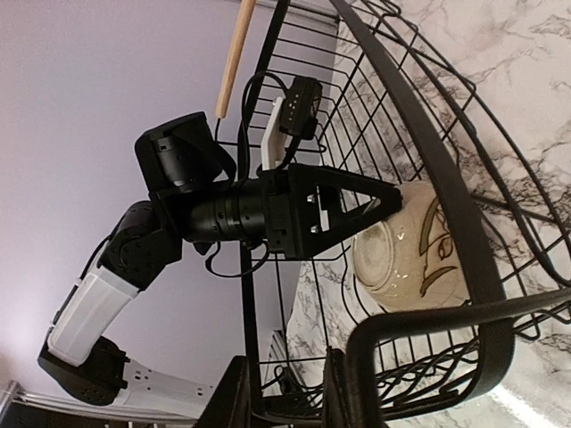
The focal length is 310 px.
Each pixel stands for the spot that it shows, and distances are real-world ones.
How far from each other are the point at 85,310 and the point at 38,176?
38.7 centimetres

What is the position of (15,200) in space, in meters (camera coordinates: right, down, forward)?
(-0.557, -0.025, 0.488)

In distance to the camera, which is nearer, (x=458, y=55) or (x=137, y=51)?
(x=458, y=55)

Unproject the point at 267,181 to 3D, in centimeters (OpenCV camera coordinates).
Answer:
(-0.8, -2.2, 22.2)

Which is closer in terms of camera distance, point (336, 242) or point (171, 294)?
point (336, 242)

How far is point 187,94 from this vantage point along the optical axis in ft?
1.798

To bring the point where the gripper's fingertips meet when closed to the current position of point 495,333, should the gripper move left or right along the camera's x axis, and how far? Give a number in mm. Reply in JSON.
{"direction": "right", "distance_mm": 75}

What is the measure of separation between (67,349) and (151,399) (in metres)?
0.151

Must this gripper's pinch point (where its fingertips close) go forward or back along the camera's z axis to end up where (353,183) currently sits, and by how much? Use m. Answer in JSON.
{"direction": "forward", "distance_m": 0.112}

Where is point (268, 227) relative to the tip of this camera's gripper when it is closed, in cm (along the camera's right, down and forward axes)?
(-0.8, -4.1, 12.7)

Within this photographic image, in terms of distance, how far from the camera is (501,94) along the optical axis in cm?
19.0

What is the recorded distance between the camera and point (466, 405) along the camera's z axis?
0.195 metres

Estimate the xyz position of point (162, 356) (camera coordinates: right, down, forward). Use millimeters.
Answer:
(-266, 333, 624)

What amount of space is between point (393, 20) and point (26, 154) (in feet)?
2.264

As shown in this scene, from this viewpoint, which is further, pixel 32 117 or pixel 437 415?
pixel 32 117

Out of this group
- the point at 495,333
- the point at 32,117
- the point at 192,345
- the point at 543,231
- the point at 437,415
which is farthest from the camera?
the point at 192,345

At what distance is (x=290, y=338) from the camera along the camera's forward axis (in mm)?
610

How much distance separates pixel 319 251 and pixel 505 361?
0.142 meters

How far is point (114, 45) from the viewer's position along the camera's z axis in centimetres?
48.8

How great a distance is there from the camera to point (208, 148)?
262mm

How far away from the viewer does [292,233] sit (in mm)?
210

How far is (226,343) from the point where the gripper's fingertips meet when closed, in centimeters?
62.8

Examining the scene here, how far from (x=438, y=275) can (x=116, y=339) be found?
2.179ft

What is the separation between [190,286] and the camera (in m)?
0.602

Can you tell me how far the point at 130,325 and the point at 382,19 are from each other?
28.75 inches

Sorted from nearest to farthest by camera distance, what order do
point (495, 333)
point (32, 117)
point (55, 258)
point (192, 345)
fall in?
point (495, 333) → point (32, 117) → point (55, 258) → point (192, 345)

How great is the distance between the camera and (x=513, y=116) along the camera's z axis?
0.596 feet
